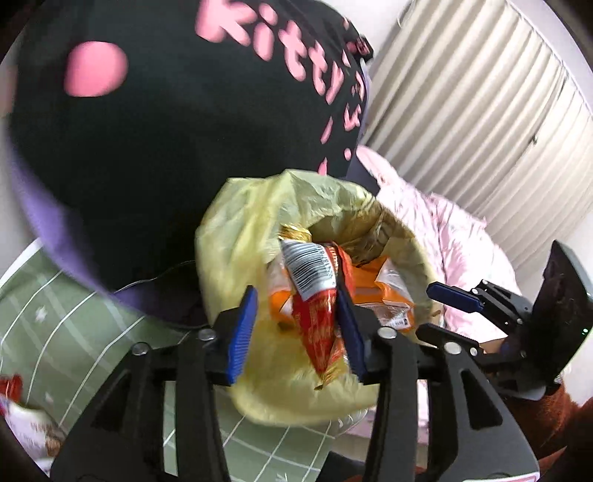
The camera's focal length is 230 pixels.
In the actual world, pixel 405,355 is how far from pixel 307,289? Report lengths in cm.
Answer:
~5.9 cm.
I'd like to know how much farther pixel 355,57 is than the yellow bag at pixel 237,237 from where the camera is. Report lengths in cm.
Answer:
~49.2 cm.
Guess how far pixel 300,197 is from the lens. Report lengths in cm.
Answer:
~20.9 cm.
